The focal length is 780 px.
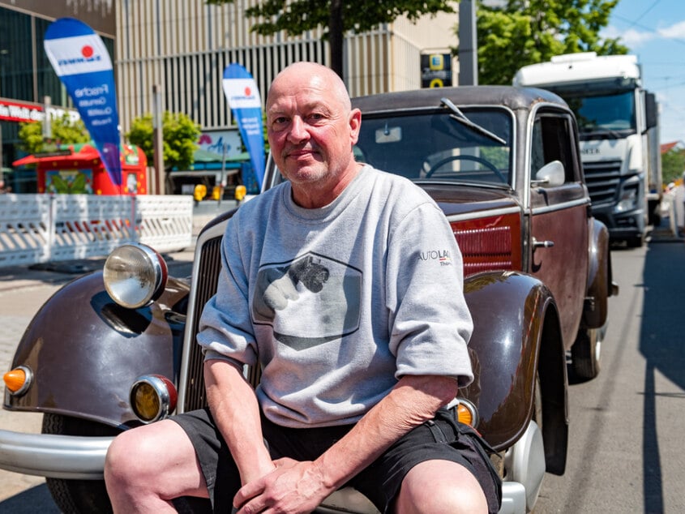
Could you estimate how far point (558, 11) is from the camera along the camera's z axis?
2708 cm

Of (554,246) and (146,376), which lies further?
(554,246)

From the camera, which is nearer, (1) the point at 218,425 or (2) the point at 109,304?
(1) the point at 218,425

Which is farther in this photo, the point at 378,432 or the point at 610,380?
the point at 610,380

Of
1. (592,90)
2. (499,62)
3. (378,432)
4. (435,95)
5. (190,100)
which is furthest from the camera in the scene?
(190,100)

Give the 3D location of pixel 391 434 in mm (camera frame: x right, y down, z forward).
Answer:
(127, 457, 1995)

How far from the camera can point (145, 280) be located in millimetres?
3357

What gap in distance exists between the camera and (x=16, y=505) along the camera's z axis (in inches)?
141

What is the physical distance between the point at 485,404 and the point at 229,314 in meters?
0.87

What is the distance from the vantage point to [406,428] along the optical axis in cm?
202

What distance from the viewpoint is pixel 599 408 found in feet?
16.5

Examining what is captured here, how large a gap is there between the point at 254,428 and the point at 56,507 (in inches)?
75.3

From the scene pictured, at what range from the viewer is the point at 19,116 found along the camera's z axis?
4067 centimetres

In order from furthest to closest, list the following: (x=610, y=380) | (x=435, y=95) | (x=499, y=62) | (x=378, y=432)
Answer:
(x=499, y=62) > (x=610, y=380) > (x=435, y=95) > (x=378, y=432)

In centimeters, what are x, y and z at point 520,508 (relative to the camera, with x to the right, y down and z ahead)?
(49, 70, 216)

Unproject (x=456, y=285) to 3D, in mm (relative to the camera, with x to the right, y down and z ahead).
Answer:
(312, 79, 2123)

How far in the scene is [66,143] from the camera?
1274 inches

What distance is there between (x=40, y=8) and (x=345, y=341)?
4449cm

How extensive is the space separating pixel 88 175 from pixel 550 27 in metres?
16.7

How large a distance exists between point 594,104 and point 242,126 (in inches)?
256

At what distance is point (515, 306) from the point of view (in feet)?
9.11

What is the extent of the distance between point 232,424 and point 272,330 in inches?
12.2

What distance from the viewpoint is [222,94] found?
54.7m
